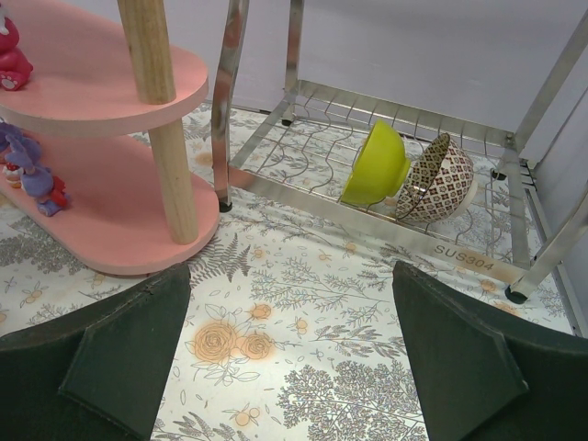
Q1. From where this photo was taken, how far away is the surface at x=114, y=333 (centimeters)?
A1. About 8.8 cm.

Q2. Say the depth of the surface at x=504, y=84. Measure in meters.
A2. 0.606 m, roughly.

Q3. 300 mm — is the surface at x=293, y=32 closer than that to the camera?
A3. no

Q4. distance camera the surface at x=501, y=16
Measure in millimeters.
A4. It's roughly 552 mm from the lens.

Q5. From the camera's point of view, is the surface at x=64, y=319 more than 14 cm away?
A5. no

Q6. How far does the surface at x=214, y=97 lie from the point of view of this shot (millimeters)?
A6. About 394 mm.

